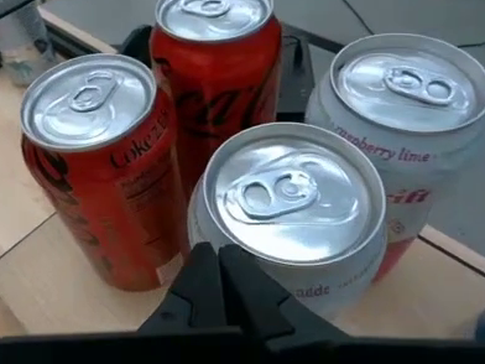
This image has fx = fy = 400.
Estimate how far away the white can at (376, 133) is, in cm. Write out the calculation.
True span ≈ 6.4 cm
Opposite edges: (316, 90), (448, 185)
Span in pixels = sqrt((448 - 316)^2 + (185 - 90)^2) = 163 px
Depth = focal length * true span / span in pixels = 400 * 6.4 / 163 = 15.7 cm
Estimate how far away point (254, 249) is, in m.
0.118
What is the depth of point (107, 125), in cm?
15.8
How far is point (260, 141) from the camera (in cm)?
14.5
